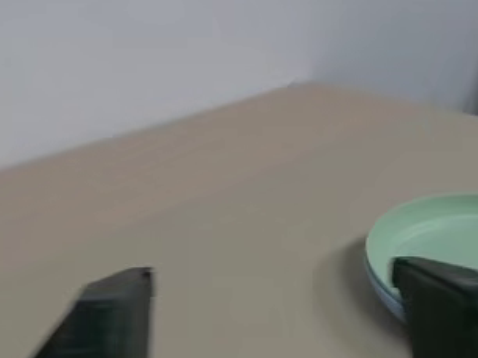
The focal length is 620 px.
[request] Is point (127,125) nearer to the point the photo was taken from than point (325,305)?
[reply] No
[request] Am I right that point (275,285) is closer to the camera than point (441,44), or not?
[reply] Yes
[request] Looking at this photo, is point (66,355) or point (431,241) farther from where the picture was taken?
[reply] It would be point (431,241).
